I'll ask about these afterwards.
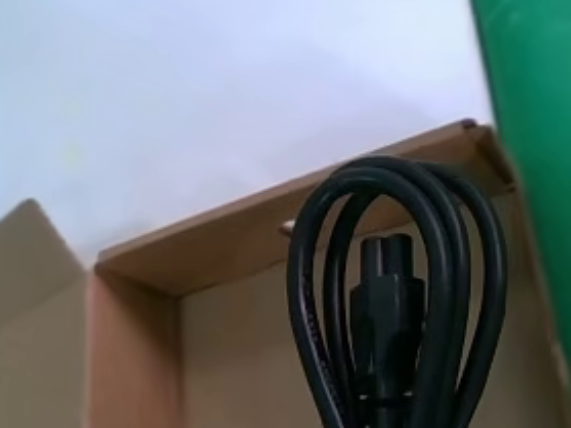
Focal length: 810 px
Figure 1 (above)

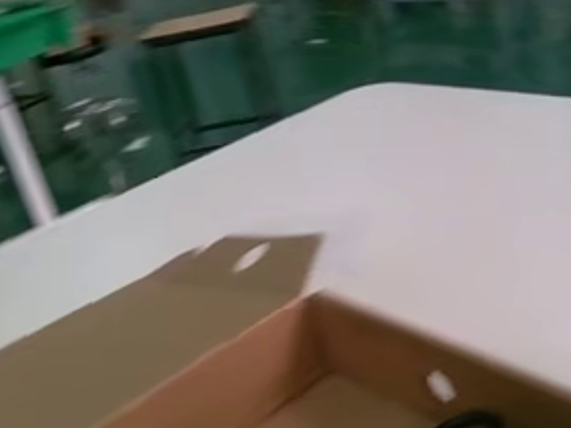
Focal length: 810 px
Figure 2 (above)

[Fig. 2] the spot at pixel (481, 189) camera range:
0.595 metres
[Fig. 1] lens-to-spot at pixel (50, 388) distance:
0.310 metres
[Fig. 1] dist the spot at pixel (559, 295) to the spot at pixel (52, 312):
0.195 metres
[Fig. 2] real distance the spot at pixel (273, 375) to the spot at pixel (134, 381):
0.068 metres
